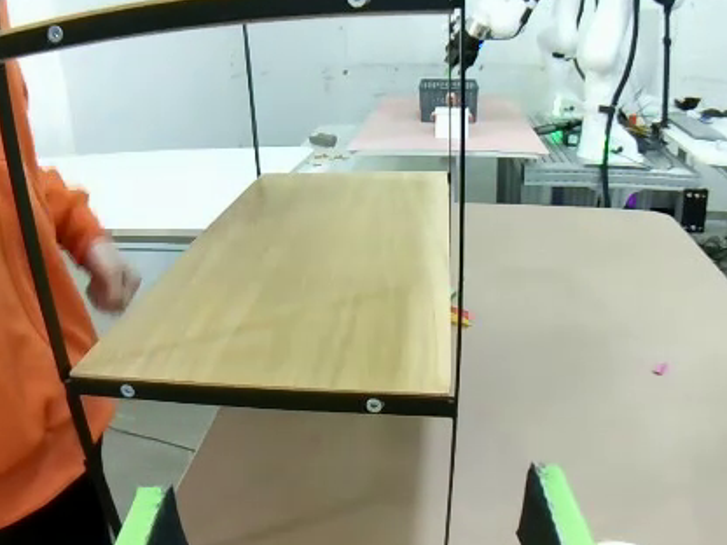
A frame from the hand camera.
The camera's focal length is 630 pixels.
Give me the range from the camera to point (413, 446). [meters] Approximately 0.499m
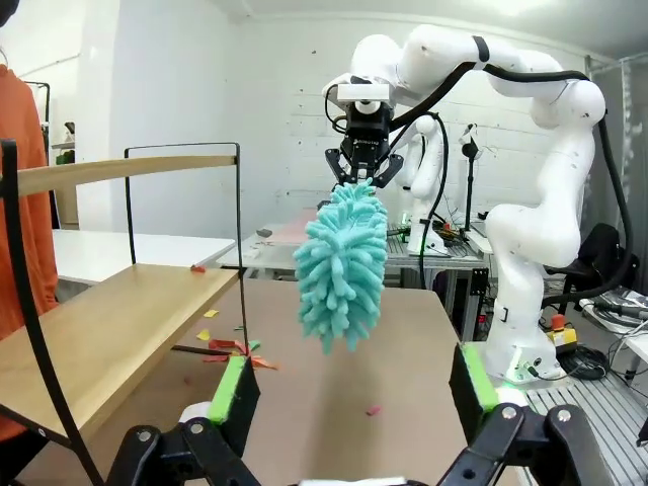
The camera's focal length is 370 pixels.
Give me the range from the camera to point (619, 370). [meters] Approximately 0.738m
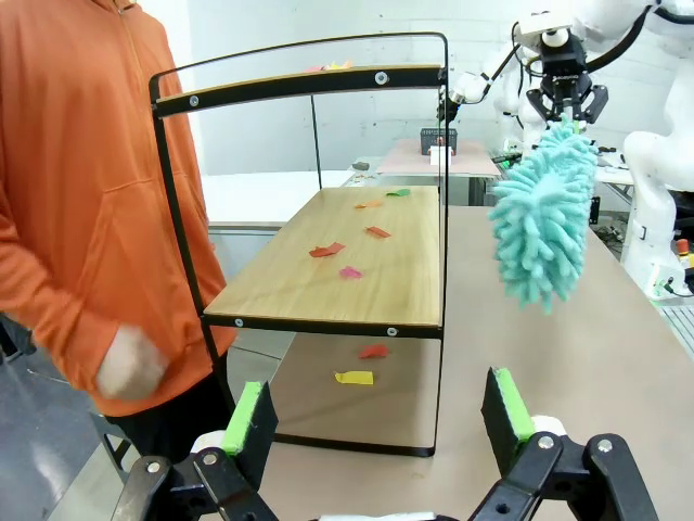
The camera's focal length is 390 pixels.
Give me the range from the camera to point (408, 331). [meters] Approximately 0.291m
